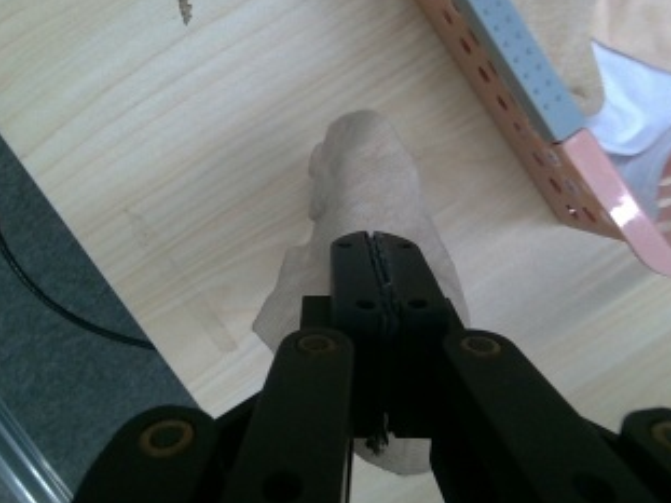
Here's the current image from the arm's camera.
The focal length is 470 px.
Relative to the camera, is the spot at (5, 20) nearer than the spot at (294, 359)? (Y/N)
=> N
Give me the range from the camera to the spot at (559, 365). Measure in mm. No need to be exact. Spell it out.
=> Two hundred fifty-three millimetres
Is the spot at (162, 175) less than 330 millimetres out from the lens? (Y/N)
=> Y
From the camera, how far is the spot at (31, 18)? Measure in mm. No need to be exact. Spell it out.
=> Two hundred twenty millimetres
